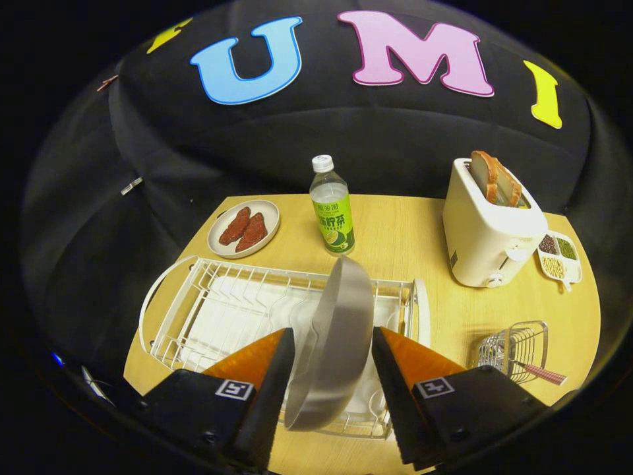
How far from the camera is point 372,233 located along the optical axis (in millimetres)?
453

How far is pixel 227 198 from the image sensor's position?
729 mm

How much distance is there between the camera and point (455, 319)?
10.68 inches

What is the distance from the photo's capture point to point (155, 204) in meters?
0.731

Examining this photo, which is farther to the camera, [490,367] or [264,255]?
[264,255]

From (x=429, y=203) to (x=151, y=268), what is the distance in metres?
1.081

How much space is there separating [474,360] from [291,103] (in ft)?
2.324

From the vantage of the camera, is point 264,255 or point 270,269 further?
point 264,255

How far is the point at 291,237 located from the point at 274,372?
418 mm

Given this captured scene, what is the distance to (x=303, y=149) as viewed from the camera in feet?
1.786

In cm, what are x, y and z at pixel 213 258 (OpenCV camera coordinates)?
(-26.0, 5.7, 50.1)

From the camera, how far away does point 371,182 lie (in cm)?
58.4

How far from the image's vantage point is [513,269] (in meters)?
0.231

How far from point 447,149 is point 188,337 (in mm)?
775

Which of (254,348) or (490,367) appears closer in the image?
(490,367)

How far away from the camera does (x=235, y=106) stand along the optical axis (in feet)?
1.495

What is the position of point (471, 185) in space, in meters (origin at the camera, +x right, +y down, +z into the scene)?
(0.236, -0.097, 0.262)
